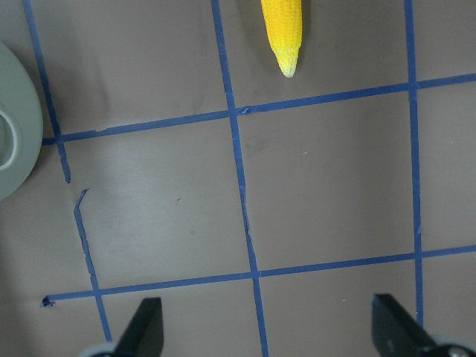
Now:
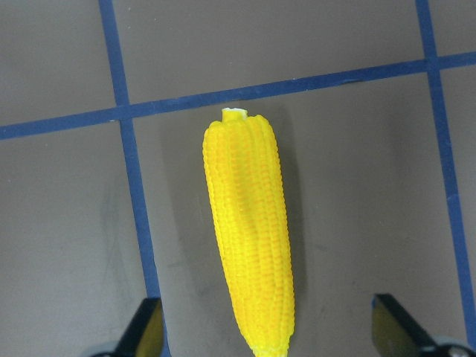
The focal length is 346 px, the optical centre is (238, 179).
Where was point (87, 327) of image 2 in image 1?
[181, 55]
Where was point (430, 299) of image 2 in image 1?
[387, 40]
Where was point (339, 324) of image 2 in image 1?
[329, 56]
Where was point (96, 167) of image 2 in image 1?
out of view
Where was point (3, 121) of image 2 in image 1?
out of view
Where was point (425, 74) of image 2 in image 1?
out of view
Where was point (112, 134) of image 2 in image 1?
out of view
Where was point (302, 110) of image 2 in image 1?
out of view
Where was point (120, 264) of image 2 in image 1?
[200, 15]
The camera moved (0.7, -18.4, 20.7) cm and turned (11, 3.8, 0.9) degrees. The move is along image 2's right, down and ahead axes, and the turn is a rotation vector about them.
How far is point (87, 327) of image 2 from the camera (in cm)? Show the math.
Same point in image 1: (181, 55)
Lens distortion: small
Corrected for the turn = (181, 55) rotated by (-11, -3.8, -0.9) degrees = (159, 126)
Disparity in y = 126 - 327 = -201 px
Pixels from centre = 126 - 179 = -53 px
Depth = (focal length · move down - pixels from centre · move ahead) / disparity = (346 · (-18.4) - (-53) · 20.7) / (-201) = (-6366.4 - (-1097.1)) / (-201) = -5269.3 / (-201) = 26.2 cm
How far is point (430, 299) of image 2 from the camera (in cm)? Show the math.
Same point in image 1: (387, 40)
Lens distortion: small
Corrected for the turn = (387, 40) rotated by (-11, -3.8, -0.9) degrees = (352, 113)
Disparity in y = 113 - 299 = -186 px
Pixels from centre = 113 - 179 = -66 px
Depth = (focal length · move down - pixels from centre · move ahead) / disparity = (346 · (-18.4) - (-66) · 20.7) / (-186) = (-6366.4 - (-1366.2)) / (-186) = -5000.2 / (-186) = 26.9 cm
